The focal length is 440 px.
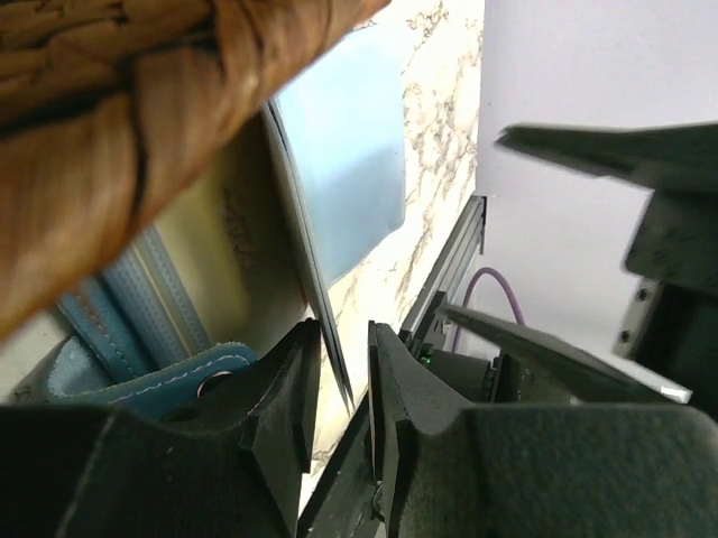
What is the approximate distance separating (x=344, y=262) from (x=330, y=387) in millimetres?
85

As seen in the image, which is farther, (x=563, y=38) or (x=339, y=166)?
(x=563, y=38)

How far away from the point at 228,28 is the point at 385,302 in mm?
234

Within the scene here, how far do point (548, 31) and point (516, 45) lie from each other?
0.03 metres

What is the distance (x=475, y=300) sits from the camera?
0.69 m

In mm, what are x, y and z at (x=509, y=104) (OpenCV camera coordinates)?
(175, -202, 519)

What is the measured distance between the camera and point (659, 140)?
144mm

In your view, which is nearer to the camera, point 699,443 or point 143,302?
point 699,443

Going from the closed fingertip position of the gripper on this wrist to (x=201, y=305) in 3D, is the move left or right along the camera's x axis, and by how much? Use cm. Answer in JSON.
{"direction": "left", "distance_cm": 4.1}

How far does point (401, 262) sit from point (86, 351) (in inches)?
9.51

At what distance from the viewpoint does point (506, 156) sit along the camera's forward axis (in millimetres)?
555

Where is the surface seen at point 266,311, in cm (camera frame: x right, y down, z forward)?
(-3.6, 1.4, 16.4)

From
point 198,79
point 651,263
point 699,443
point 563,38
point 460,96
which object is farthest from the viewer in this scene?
point 563,38

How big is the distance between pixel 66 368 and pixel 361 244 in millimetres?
123

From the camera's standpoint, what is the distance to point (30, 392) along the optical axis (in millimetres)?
91

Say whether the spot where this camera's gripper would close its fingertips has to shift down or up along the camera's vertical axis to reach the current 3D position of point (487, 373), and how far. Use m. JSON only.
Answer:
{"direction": "down", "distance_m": 0.063}

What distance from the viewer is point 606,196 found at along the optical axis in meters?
0.54

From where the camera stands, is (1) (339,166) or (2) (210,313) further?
(1) (339,166)

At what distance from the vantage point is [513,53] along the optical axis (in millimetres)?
488

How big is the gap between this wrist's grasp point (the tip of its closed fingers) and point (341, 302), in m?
0.08

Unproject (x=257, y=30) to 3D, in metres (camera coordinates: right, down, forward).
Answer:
(-0.020, -0.047, 0.084)

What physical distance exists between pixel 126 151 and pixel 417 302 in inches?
13.25

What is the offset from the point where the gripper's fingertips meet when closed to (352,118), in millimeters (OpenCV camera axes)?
(3, -75, 8)

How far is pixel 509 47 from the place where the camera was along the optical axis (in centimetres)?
48.6

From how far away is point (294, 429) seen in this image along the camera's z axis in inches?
4.18

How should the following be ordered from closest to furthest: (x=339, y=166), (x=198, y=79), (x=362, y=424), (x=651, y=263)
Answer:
(x=198, y=79)
(x=339, y=166)
(x=651, y=263)
(x=362, y=424)

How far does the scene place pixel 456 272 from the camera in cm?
51.7
